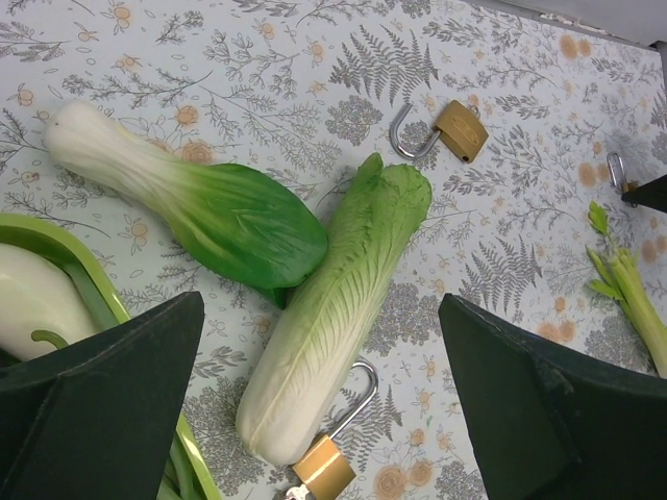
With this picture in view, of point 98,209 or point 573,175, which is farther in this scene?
point 573,175

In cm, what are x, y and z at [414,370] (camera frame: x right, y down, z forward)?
(10.1, 13.2, 46.3)

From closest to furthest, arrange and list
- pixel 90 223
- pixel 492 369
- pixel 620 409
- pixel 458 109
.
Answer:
pixel 620 409 → pixel 492 369 → pixel 90 223 → pixel 458 109

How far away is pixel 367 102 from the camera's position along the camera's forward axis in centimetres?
47.1

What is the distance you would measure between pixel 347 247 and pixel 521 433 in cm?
28.3

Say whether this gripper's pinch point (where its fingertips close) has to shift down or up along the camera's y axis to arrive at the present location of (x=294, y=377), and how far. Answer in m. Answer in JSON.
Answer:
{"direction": "down", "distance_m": 0.083}

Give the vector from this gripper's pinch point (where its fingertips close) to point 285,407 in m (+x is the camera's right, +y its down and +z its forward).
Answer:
(-0.031, 0.106, 0.178)

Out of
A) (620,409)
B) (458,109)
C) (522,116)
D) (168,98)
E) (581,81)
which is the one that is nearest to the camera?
(620,409)

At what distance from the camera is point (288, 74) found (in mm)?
434

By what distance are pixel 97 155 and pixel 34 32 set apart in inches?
5.54

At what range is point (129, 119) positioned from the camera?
36.8 centimetres

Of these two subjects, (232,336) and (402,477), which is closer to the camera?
(232,336)

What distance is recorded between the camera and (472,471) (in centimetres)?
48.2

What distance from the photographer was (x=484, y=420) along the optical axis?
4.37 inches

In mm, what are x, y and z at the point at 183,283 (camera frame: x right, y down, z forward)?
(-129, 27, 373)

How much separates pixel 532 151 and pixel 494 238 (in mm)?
150

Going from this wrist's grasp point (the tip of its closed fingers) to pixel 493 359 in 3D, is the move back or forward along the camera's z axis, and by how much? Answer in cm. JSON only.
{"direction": "back", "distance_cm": 4.4}

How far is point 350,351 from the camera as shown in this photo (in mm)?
349

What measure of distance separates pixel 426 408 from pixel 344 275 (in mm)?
214

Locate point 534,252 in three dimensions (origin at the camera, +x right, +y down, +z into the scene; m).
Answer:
(0.286, -0.002, 0.556)

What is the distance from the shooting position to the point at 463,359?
0.416 ft

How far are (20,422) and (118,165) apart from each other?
0.962ft

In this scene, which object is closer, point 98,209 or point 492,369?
point 492,369

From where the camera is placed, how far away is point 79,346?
0.094 metres

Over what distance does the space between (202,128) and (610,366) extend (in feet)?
1.264

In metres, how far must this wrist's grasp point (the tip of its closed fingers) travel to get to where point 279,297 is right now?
0.216

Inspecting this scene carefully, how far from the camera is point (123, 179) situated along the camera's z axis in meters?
0.320
